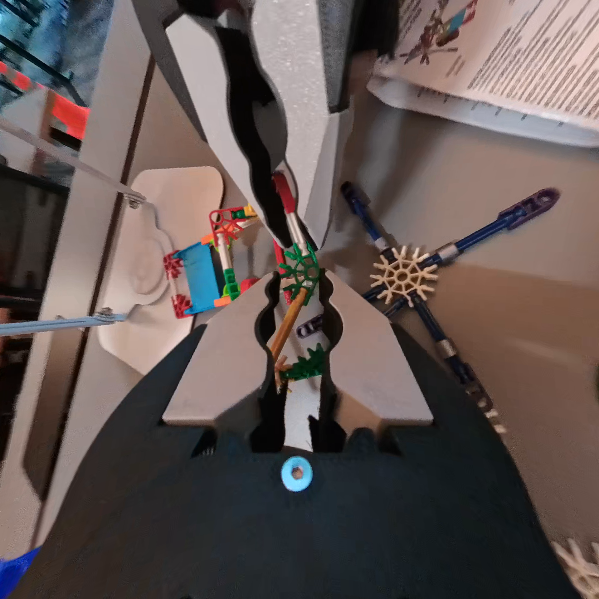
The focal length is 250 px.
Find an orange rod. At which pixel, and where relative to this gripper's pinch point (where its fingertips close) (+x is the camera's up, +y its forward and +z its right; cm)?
(288, 324), offset (-2.9, -1.4, -0.6)

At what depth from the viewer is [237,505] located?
0.045m

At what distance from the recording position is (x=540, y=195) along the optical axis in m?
0.127

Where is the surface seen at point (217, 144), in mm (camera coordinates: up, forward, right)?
(74, 120, -39)

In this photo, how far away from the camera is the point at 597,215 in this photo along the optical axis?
0.119m

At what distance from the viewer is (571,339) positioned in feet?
0.394

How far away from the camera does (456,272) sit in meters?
0.145

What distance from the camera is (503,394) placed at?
0.427ft

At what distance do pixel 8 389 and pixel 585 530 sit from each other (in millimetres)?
2128

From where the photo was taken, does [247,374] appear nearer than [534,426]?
Yes

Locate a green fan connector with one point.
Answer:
(299, 269)

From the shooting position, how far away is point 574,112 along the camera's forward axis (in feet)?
0.375

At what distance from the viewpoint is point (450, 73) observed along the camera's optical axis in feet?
0.457

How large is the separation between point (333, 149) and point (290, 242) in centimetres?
6.0

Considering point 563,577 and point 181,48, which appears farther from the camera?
point 181,48

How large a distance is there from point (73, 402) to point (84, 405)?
0.031 m

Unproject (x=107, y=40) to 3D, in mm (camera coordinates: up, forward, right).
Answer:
(421, 409, -312)

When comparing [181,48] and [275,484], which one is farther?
[181,48]

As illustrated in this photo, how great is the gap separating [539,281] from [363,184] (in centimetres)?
11.6
